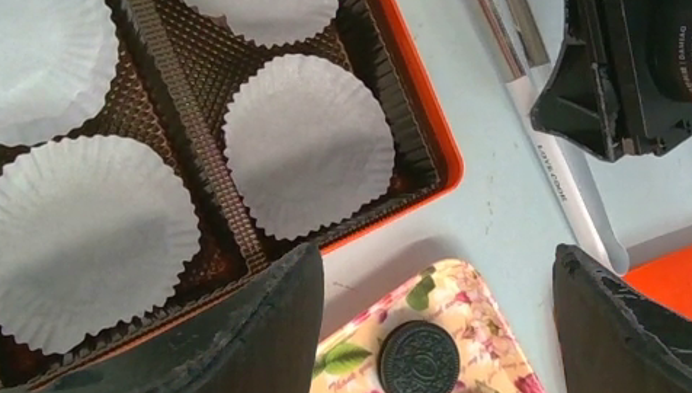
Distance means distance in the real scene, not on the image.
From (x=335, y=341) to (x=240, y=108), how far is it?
127 millimetres

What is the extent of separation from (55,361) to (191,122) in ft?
0.352

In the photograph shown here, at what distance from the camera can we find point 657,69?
0.249 meters

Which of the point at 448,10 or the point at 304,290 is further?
the point at 448,10

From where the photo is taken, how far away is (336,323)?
0.338 metres

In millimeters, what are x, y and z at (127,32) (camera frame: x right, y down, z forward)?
(-95, -73, 294)

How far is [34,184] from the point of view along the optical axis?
0.280 metres

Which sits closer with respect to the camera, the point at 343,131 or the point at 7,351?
the point at 7,351

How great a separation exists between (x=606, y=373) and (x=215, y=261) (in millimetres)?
234

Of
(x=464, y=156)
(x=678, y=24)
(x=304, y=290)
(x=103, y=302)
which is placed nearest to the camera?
(x=304, y=290)

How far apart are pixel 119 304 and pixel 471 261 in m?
0.190

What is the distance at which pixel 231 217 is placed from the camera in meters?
0.278

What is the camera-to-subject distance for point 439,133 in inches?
12.01

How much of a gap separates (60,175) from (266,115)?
3.69 inches

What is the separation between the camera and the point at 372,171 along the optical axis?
337 mm

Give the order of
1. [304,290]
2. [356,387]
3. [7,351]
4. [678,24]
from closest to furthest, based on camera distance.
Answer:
1. [304,290]
2. [678,24]
3. [7,351]
4. [356,387]

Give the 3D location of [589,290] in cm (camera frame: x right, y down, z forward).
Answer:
(4.3, 1.7, 10.6)

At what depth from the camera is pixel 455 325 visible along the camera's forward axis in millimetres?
358

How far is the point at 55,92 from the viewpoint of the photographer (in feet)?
0.956

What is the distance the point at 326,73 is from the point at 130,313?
146mm

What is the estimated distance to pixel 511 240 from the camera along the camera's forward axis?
379mm

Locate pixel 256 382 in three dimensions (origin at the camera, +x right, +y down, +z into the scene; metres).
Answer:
(-0.013, 0.028, 0.098)

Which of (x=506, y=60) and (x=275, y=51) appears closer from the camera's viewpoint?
(x=275, y=51)
